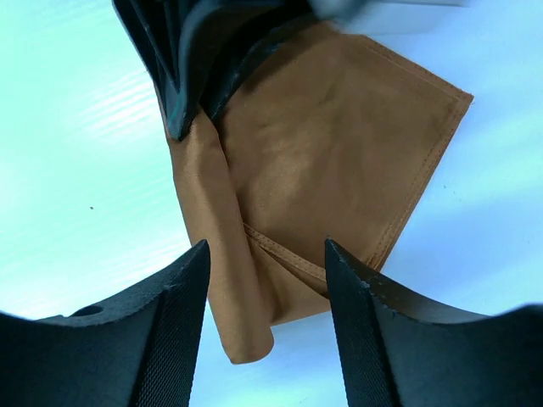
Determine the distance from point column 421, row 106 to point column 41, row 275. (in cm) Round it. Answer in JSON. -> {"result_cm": 28}
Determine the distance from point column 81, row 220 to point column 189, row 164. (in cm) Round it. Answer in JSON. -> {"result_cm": 9}
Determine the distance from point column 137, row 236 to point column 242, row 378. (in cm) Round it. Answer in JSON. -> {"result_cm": 12}
